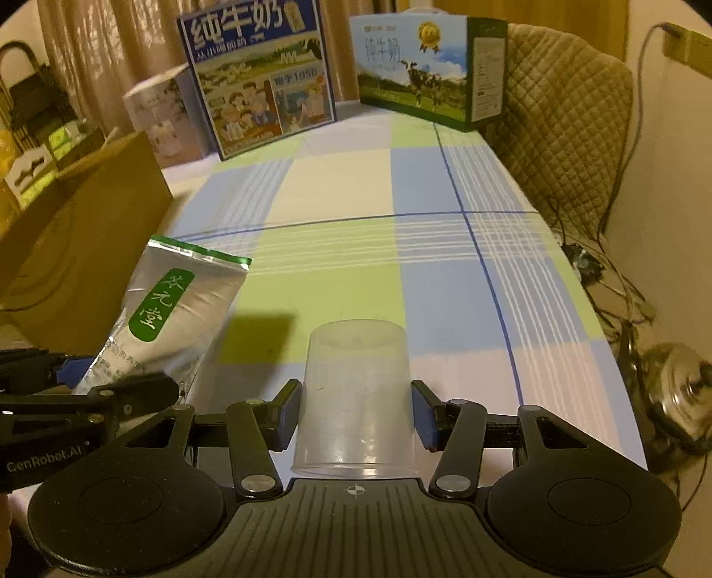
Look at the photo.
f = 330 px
The additional distance from the camera to the spot at (406, 53), beyond the spot at (198, 427), is 14 inches.
The additional distance from the camera to the spot at (265, 97), beyond the spot at (274, 29), is 3 inches.
The additional distance from the camera to the spot at (108, 215), beyond the spot at (471, 366), is 3 inches.
The spot at (242, 447) lies at roughly 3 inches from the camera.
The direct distance between the spot at (471, 366) and the spot at (274, 29) works out to 21 inches.
The segment joining the spot at (198, 427) and the spot at (406, 53) has a length of 24 inches.
In the real scene, the spot at (242, 447) and the spot at (265, 97) are separated by 22 inches, point to point.
